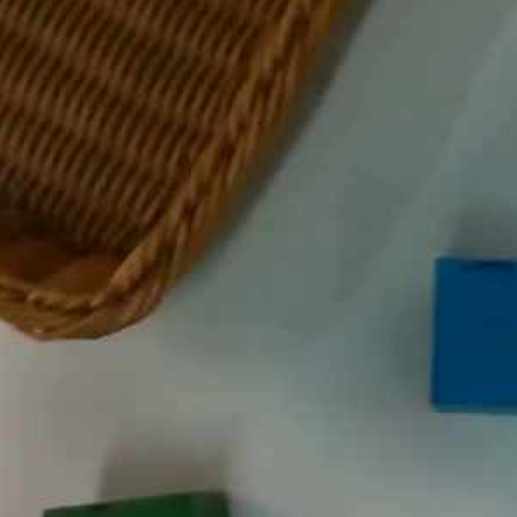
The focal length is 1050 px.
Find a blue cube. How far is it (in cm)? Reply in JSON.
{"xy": [510, 318], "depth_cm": 34.4}
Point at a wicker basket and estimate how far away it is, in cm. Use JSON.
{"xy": [87, 58], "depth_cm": 40.8}
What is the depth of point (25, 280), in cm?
34.2
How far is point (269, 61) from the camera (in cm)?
34.6
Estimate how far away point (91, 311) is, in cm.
33.4
